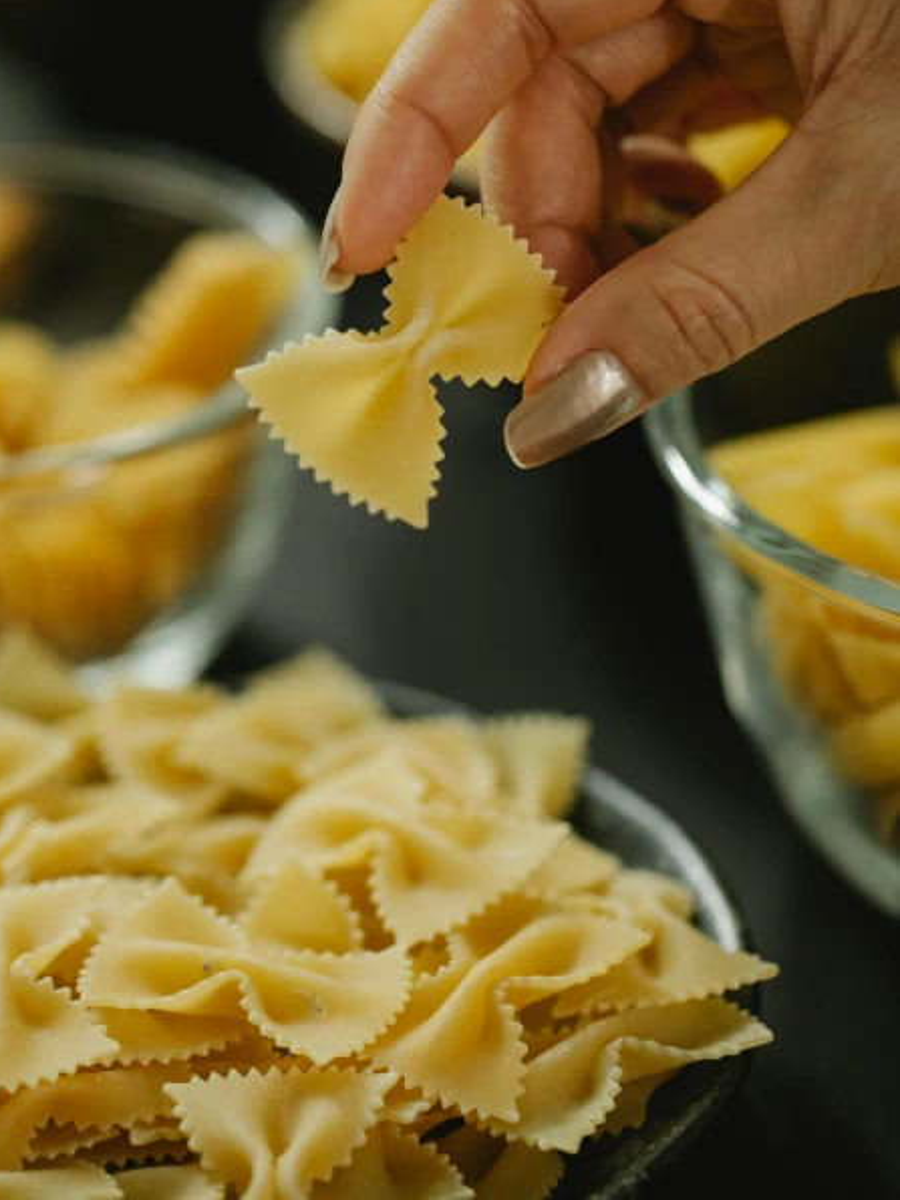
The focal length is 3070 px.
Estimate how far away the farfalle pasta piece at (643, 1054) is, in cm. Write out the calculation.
Endpoints: (508, 1139), (733, 1004)
True size ≈ 3.2 cm
Size in pixels = √((733 - 508)² + (1139 - 1004)²) = 262 px
Depth = focal length × true size / size in pixels = 3070 × 3.2 / 262 = 37.5 cm
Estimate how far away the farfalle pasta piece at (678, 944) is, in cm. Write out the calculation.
Endpoints: (560, 999), (774, 973)
True size ≈ 2.7 cm
Size in pixels = √((774 - 560)² + (999 - 973)²) = 216 px
Depth = focal length × true size / size in pixels = 3070 × 2.7 / 216 = 38.4 cm
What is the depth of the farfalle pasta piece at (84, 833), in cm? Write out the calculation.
Endpoints: (4, 858), (174, 840)
True size ≈ 2.3 cm
Size in pixels = √((174 - 4)² + (858 - 840)²) = 171 px
Depth = focal length × true size / size in pixels = 3070 × 2.3 / 171 = 41.3 cm
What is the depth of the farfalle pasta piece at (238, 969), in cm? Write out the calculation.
Endpoints: (101, 938), (402, 1009)
True size ≈ 3.8 cm
Size in pixels = √((402 - 101)² + (1009 - 938)²) = 309 px
Depth = focal length × true size / size in pixels = 3070 × 3.8 / 309 = 37.8 cm
